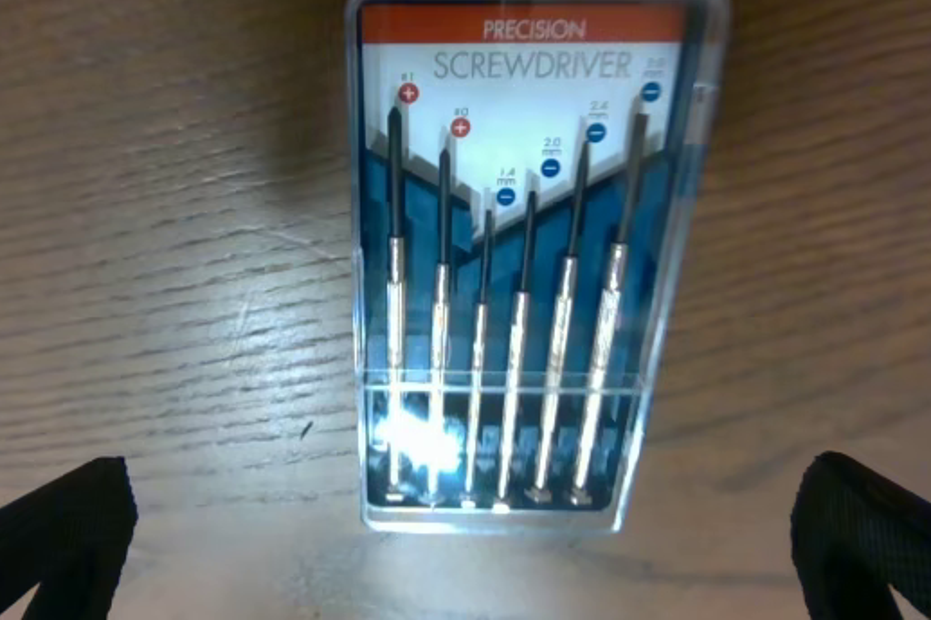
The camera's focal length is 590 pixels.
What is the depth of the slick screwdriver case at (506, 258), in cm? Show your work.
True size ≈ 7.8 cm
Endpoints: (354, 257), (680, 261)
Apparent size = √((680 - 354)² + (261 - 257)²) = 326 px
Depth = focal length · true size / apparent size = 590 · 7.8 / 326 = 14.1 cm
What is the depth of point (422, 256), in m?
0.137
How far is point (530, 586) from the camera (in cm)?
19.1
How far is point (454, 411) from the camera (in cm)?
15.1
